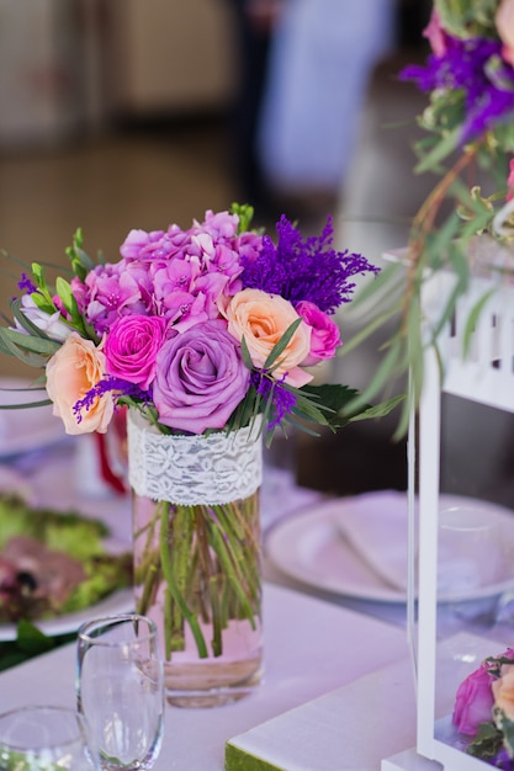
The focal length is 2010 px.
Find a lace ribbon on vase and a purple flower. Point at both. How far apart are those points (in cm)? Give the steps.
Lace ribbon on vase: pixel (194, 464), depth ≈ 136.5 cm
Purple flower: pixel (305, 267), depth ≈ 132.7 cm
Gap in the image plane ≈ 15.1 cm
Depth gap = 136.5 − 132.7 = 3.8 cm
Straight-line distance = √(gap in the image plane² + depth gap²) = √(15.1² + 3.8²) = 15.6 cm
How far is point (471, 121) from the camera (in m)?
1.126
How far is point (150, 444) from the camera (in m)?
1.368
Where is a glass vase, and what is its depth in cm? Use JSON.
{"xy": [199, 557], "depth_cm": 139.3}
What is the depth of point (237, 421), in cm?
133.8
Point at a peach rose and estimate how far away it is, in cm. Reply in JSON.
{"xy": [77, 386], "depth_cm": 131.4}
